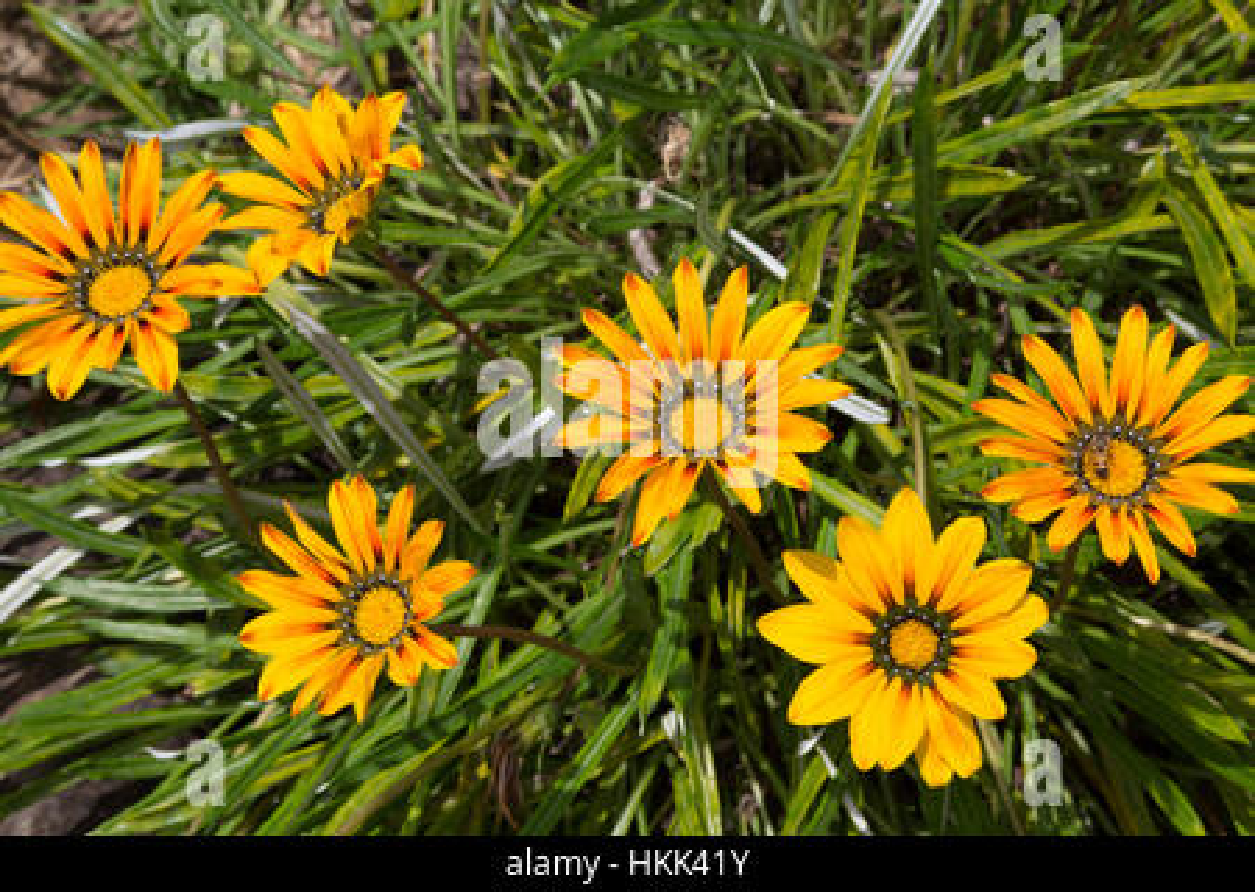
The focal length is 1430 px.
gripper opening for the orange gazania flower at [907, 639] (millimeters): 72
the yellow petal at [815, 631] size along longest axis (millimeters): 28
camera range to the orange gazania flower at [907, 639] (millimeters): 373
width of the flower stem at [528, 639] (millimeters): 3
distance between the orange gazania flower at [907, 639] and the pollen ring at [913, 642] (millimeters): 2
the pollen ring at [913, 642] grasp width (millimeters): 20
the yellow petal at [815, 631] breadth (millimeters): 15
